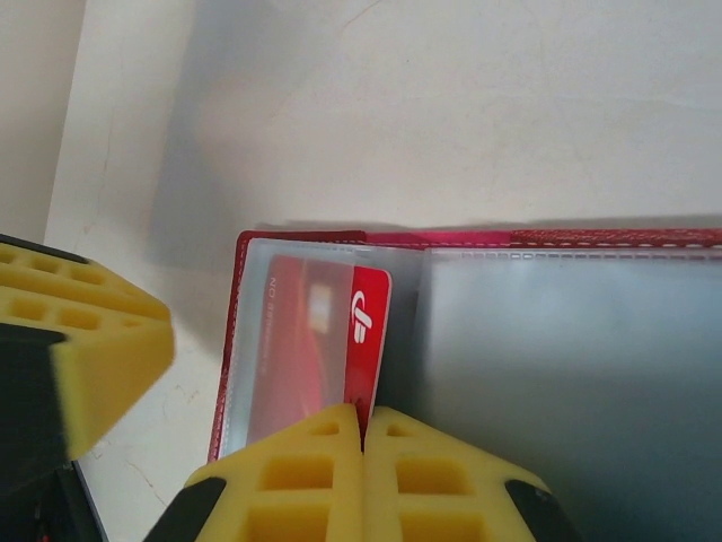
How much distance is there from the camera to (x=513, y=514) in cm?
5.6

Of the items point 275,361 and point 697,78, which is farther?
point 275,361

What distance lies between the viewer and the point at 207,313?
18.1 centimetres

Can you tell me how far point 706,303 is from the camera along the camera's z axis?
0.065m

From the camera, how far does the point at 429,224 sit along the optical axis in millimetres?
104

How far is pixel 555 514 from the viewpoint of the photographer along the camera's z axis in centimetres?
5.6

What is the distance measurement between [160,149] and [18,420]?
0.574 ft

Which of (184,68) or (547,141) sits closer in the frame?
(547,141)

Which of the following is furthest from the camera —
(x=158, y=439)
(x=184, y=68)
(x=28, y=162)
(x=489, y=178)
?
(x=28, y=162)

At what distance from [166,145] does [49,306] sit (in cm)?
14.4

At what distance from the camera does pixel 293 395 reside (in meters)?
0.116

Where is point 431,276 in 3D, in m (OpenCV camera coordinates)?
(0.017, 0.001, 0.102)

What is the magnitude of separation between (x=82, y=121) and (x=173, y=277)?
0.955ft

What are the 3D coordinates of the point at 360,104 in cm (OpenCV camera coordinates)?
(0.0, -4.8, 12.7)

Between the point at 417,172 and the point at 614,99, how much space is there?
4.4 centimetres

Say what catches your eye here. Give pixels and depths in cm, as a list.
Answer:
- red card (369, 321): 8.9 cm

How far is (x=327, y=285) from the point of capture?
0.108 meters

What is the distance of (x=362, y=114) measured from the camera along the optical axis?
126 mm
